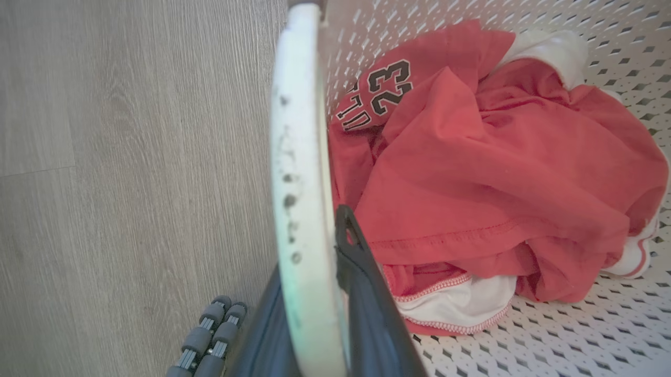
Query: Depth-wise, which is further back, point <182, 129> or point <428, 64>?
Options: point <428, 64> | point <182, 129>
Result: point <182, 129>
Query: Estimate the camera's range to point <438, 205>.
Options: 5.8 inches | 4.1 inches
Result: 5.8 inches
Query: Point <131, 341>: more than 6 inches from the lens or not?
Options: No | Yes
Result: Yes
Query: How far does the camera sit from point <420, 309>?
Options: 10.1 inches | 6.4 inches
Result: 6.4 inches
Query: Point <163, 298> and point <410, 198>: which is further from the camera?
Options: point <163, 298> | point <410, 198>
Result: point <163, 298>
